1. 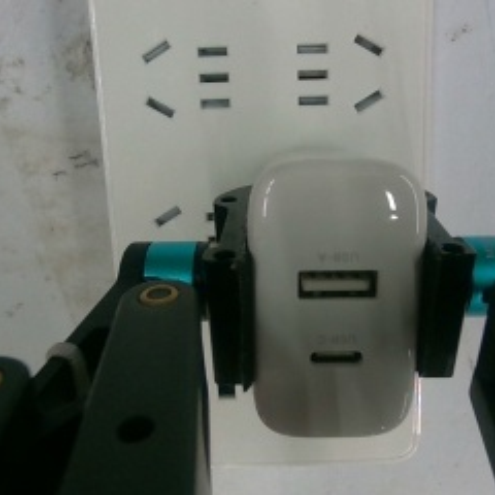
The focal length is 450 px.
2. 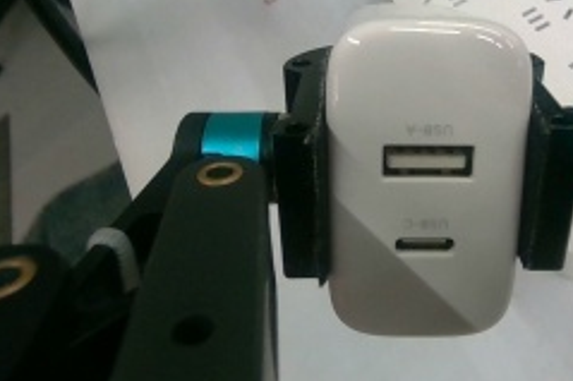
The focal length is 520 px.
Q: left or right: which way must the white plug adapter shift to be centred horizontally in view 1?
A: left
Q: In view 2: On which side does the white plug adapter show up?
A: right
